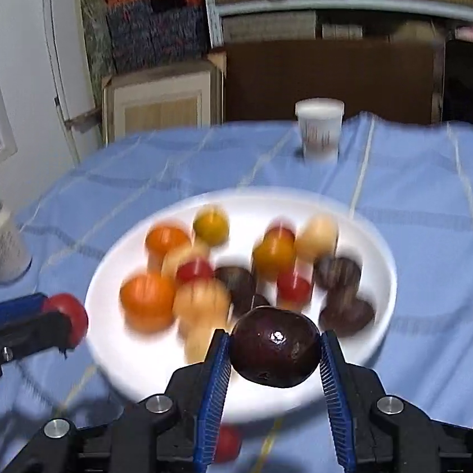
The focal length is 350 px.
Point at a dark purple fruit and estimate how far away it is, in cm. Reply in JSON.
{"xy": [276, 347], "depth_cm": 11.5}
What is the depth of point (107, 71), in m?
1.437
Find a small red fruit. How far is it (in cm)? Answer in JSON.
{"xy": [228, 442], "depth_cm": 18.0}
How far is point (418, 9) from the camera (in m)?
0.967
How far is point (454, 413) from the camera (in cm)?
18.9
